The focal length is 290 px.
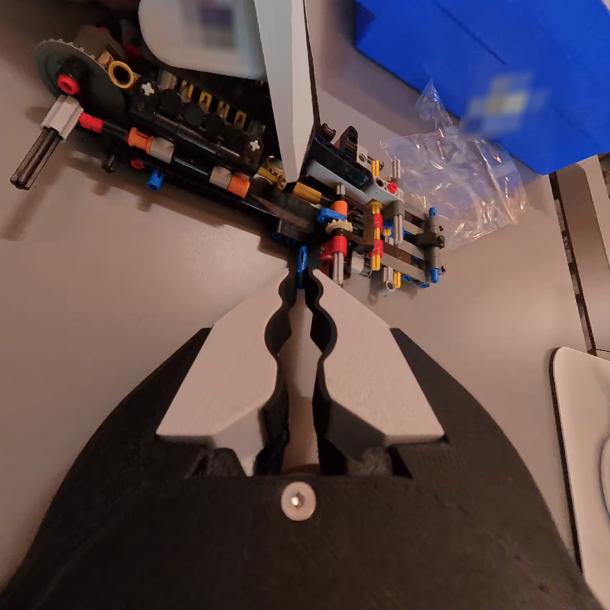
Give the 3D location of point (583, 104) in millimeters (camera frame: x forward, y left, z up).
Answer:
(241, -228, 165)

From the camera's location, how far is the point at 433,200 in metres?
0.225

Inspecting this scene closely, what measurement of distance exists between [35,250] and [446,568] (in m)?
0.146

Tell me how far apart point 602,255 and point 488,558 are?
0.484 m

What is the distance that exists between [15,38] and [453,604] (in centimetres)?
21.6

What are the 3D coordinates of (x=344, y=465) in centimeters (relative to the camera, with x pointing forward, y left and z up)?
(14.2, -1.9, -7.6)

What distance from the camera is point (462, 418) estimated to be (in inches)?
2.69

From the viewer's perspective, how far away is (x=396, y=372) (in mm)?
79

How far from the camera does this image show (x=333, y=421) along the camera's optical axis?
7.1cm

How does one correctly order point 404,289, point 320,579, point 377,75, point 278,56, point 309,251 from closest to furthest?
point 320,579 < point 278,56 < point 309,251 < point 404,289 < point 377,75

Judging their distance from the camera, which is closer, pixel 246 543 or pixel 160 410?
pixel 246 543

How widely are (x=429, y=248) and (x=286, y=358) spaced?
11.5 cm

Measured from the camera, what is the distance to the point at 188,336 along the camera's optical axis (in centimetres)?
12.5

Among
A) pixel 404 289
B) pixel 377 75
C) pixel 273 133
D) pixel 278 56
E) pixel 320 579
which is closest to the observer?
pixel 320 579

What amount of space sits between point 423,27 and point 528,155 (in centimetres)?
18.8

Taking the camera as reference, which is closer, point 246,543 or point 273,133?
point 246,543

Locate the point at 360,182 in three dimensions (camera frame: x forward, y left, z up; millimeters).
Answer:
(148, -28, 62)

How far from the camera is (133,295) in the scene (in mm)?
118

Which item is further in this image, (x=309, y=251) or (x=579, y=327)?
(x=579, y=327)

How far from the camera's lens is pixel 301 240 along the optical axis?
149mm

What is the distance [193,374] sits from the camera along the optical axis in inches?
3.04

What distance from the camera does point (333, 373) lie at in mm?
79

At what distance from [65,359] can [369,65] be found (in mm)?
276
